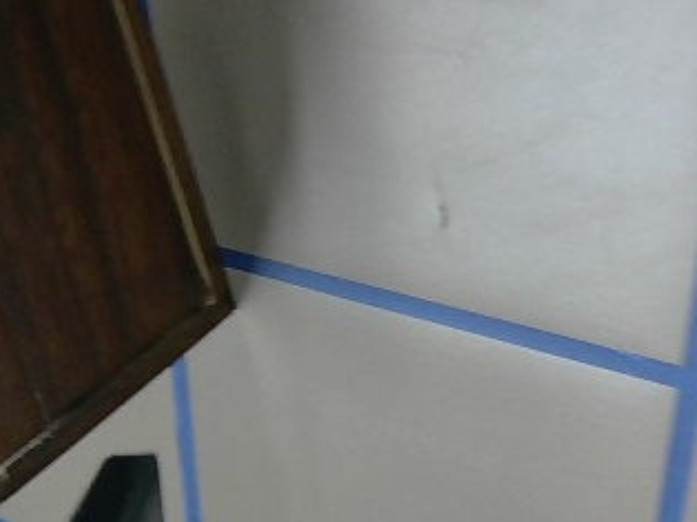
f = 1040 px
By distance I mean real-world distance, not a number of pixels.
The distance from pixel (647, 27) to pixel (616, 299) is 10 centimeters.
Pixel (25, 405) is at a depth of 37 centimeters.
The range from the camera to pixel (379, 246) is 42 centimeters.
Pixel (647, 27) sits 33 centimeters from the camera.
Out of pixel (441, 436) and pixel (616, 299), closest to the camera is pixel (616, 299).
